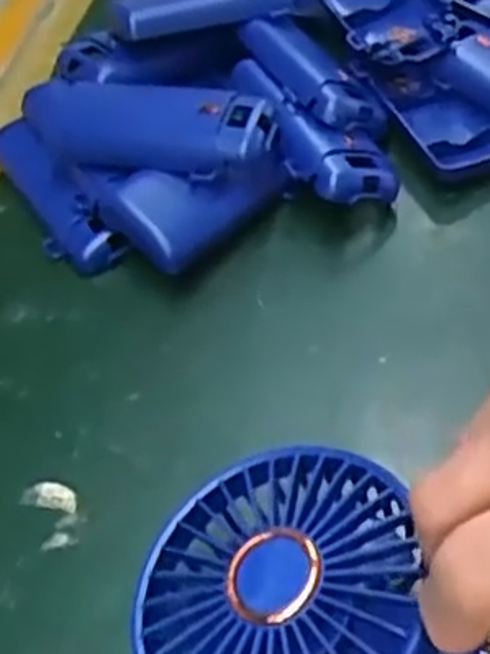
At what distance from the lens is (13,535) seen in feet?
1.085

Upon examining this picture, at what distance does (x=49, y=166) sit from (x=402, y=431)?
18.9 cm

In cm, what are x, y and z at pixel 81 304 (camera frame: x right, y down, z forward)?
(-6.7, -1.0, 38.3)

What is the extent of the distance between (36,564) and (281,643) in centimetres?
11.2

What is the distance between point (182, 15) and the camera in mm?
403

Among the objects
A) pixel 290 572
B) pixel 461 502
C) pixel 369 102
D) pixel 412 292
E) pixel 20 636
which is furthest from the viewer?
pixel 369 102

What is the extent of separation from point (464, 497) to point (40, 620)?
16.4cm

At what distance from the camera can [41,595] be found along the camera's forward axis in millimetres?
319

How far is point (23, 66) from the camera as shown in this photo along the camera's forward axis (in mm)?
461

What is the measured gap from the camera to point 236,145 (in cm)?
36.2

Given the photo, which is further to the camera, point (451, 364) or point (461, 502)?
point (451, 364)

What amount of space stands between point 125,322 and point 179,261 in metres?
0.034

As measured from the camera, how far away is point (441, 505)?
21.7cm

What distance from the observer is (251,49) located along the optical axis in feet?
1.338

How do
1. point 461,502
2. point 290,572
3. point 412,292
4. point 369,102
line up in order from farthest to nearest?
point 369,102
point 412,292
point 290,572
point 461,502

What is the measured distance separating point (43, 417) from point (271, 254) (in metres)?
0.107

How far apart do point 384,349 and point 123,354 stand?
0.101m

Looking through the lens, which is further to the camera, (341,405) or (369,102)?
(369,102)

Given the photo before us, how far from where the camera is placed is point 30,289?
0.390 meters

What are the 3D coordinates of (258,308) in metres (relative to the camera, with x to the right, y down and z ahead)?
(0.005, -0.007, 0.360)

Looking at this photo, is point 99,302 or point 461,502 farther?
point 99,302

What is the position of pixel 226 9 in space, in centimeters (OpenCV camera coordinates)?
(-0.8, -14.5, 40.9)

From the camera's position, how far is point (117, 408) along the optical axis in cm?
35.2
